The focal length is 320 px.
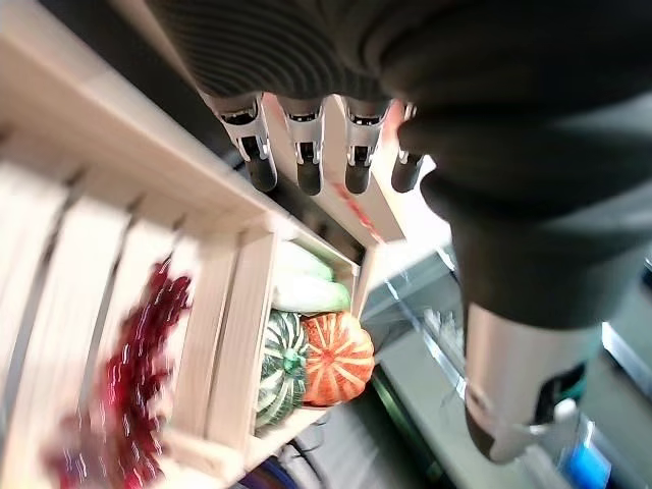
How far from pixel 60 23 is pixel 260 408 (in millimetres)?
478

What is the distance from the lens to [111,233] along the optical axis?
14.93 inches

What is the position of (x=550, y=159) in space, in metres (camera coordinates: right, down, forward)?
(0.031, -0.015, 0.046)

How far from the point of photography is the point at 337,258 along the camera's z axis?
2.326ft

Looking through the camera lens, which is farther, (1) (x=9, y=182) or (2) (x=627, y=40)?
(1) (x=9, y=182)

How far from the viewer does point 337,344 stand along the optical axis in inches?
27.20

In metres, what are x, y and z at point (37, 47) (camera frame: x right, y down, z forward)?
(-0.209, -0.153, 0.221)

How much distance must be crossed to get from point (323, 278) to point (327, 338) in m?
0.13

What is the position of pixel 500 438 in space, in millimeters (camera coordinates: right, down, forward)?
(42, 44, 80)

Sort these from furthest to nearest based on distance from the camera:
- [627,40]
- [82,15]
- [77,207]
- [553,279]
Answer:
[77,207], [82,15], [553,279], [627,40]

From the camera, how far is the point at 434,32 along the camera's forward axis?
0.04 meters

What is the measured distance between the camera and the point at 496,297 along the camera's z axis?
0.208 feet

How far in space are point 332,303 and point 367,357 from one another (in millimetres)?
149

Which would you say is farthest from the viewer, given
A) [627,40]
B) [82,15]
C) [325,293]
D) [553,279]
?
[325,293]

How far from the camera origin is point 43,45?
0.22m

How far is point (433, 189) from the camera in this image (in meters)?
0.06

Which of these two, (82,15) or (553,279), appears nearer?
(553,279)

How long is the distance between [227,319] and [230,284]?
0.05 metres

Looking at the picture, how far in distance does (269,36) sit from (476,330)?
74 millimetres

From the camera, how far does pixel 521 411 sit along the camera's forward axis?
74mm

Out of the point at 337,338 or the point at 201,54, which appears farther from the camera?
the point at 337,338

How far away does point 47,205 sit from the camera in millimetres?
322
